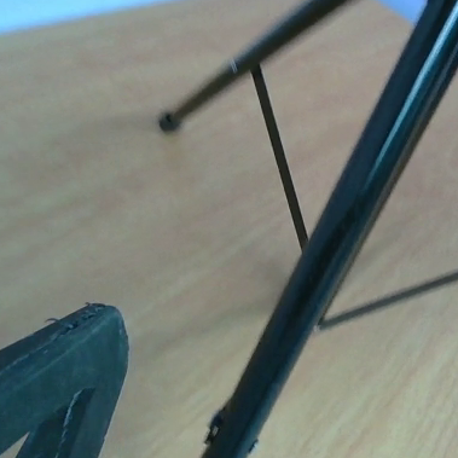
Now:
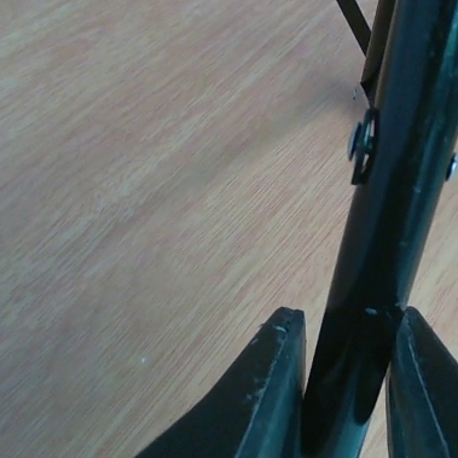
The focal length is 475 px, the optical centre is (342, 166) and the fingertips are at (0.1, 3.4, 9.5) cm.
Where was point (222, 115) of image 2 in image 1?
[209, 274]
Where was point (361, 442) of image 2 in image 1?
out of view
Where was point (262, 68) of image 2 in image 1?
[248, 239]
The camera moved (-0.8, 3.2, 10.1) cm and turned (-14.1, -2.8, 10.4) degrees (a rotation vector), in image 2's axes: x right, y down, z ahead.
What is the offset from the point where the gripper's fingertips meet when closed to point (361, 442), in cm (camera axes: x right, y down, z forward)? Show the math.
Match in image 1: out of view, so can't triangulate
Depth by eye ≈ 8.9 cm
Right of the camera = (x - centre x) * depth / focal length = (361 - 342) * 8.9 / 475 = 0.4 cm
Down from the camera = (y - centre y) * depth / focal length = (442 - 166) * 8.9 / 475 = 5.2 cm
Offset = (right, down, depth) - fingertips = (0.4, 5.2, 8.9) - (0.1, 3.4, 9.5) = (0.3, 1.8, -0.6) cm
Would the fingertips close on that exact spot? maybe
